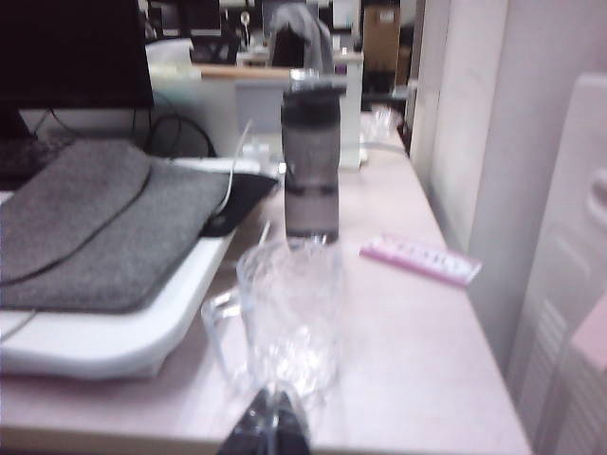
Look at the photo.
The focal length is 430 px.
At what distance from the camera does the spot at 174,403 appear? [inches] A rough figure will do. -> 13 in.
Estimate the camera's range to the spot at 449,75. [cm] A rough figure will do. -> 72 cm.
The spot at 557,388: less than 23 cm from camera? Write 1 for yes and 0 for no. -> 0
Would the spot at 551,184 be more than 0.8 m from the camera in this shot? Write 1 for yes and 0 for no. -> 0
